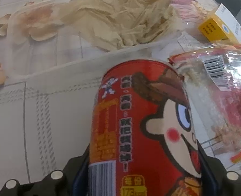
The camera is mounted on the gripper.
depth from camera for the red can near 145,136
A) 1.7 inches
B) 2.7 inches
B) 2.7 inches
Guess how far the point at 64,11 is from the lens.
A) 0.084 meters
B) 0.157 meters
B) 0.157 meters
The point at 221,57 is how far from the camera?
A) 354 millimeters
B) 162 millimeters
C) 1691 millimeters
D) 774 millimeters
B) 162 millimeters
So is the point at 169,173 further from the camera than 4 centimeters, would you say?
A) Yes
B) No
A) Yes
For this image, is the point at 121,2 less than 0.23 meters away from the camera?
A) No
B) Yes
B) Yes
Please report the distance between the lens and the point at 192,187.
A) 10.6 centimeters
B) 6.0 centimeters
B) 6.0 centimeters
